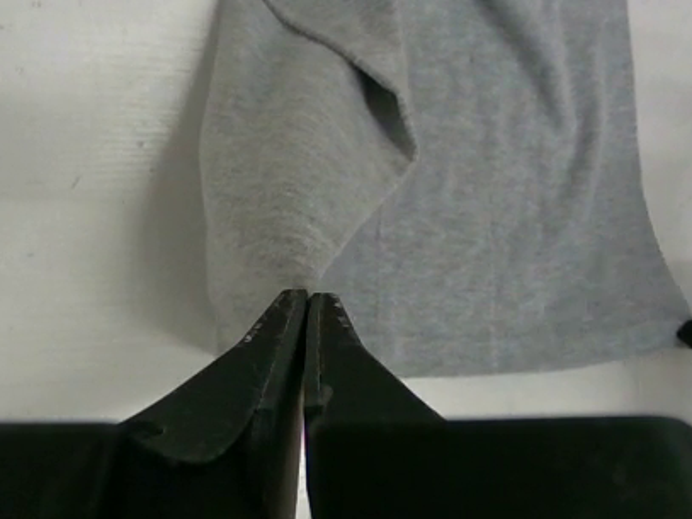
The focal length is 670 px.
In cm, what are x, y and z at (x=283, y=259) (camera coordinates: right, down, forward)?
(-2.2, 0.0, 23.3)

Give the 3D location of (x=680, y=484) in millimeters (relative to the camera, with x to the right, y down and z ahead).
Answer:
(16, 11, 32)

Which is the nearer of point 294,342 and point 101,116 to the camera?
point 294,342

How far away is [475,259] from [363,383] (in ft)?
0.824

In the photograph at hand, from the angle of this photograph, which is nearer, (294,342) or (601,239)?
(294,342)

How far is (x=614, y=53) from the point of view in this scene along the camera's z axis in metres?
0.381

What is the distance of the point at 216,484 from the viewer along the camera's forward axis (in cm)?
4.6

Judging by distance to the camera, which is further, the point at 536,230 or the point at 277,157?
the point at 536,230

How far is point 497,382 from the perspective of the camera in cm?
34.1

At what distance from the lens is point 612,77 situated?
0.381 meters

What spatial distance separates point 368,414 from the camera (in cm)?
7.9

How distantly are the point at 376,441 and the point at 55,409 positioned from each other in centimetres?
24.3

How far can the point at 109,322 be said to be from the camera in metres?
0.254

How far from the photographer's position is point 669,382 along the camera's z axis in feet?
1.322

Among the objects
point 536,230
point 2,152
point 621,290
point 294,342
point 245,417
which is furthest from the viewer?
point 621,290

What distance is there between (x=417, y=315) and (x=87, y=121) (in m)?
0.169

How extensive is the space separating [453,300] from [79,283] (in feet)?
0.567

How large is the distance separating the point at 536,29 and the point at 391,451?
0.354m

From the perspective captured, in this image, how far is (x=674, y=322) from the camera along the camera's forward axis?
1.329ft

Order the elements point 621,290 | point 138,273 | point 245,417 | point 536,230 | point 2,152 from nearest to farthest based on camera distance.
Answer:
1. point 245,417
2. point 2,152
3. point 138,273
4. point 536,230
5. point 621,290

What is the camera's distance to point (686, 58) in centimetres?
41.2

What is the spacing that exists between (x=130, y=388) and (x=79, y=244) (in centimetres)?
5.9

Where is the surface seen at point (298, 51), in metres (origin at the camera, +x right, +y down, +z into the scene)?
(-0.020, -0.087, 0.274)
